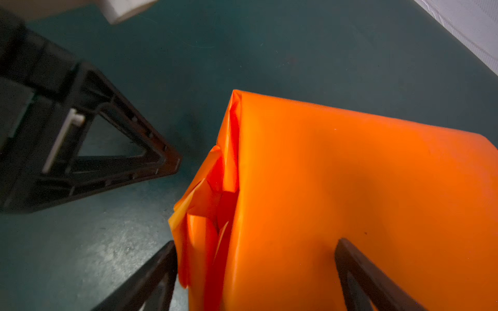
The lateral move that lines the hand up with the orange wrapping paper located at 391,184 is 10 centimetres right.
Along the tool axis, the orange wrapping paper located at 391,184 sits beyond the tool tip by 4 centimetres.
